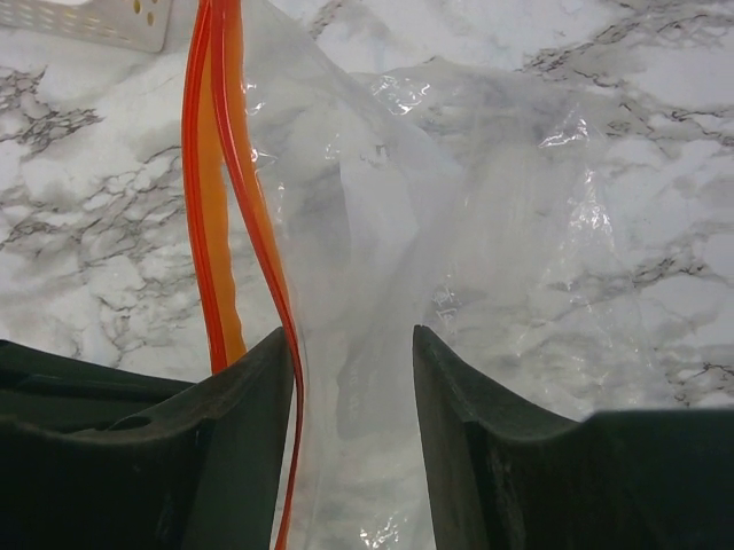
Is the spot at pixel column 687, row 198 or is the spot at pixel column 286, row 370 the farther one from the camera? spot at pixel column 687, row 198
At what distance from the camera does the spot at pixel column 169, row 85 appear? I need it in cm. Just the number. 32.2
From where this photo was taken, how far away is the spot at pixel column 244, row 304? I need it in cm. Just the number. 32.9
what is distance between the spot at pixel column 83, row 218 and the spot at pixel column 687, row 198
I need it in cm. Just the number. 42.8
